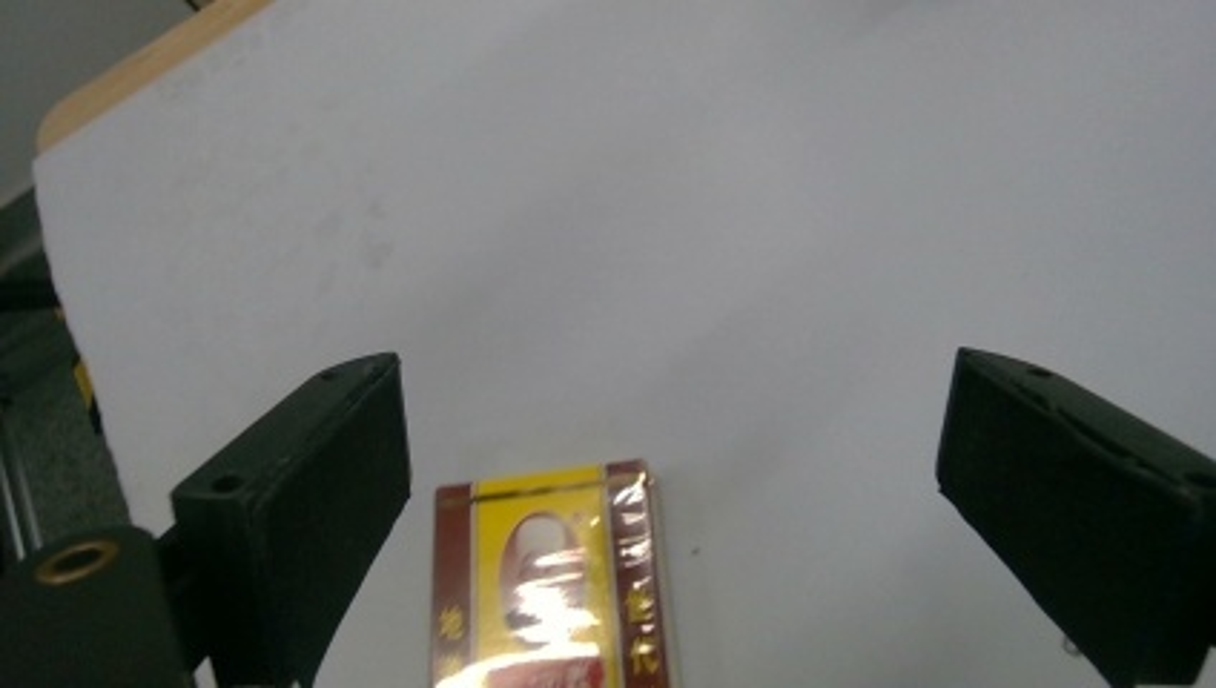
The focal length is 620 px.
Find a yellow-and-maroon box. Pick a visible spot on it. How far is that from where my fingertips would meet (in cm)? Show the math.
Where the fingertips would meet: at (662, 385), depth ≈ 11.4 cm
Yellow-and-maroon box: at (546, 617), depth ≈ 15.1 cm
Ahead = object depth - fingertip depth = 15.1 - 11.4 = 3.7 cm
Right of the fingertips ≈ -2.5 cm
Down from the fingertips ≈ 5.9 cm
Straight-line distance = √(ahead² + right² + down²) = √(3.7² + (-2.5)² + 5.9²) = 7.4 cm
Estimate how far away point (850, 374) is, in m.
0.185
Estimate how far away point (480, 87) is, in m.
0.263
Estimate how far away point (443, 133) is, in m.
0.257
